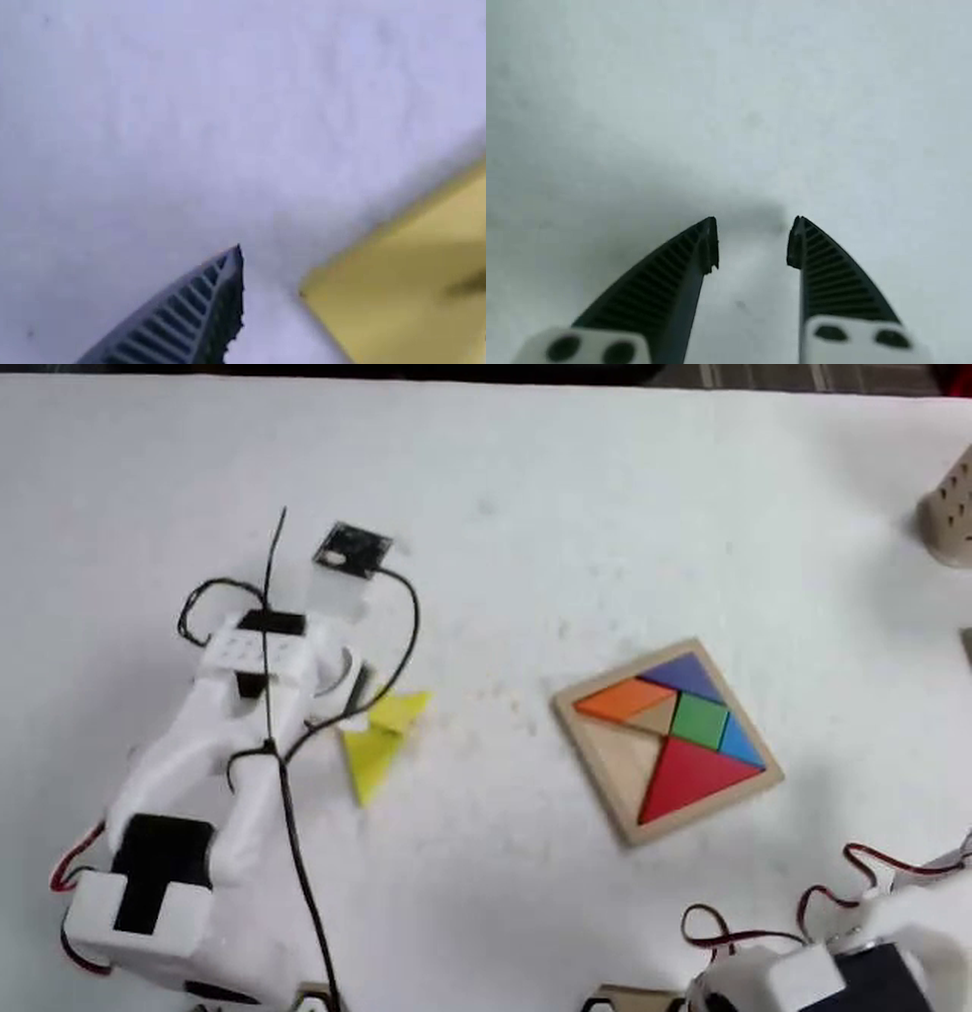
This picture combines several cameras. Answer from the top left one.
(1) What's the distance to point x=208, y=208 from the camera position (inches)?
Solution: 5.2 inches.
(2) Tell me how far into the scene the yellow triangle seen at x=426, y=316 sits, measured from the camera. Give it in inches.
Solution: 4.8 inches.
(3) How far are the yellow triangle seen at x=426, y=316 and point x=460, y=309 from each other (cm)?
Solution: 0.8 centimetres.
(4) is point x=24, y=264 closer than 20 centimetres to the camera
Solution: Yes.
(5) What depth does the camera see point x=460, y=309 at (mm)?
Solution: 122 millimetres.
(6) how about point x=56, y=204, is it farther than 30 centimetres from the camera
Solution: No.
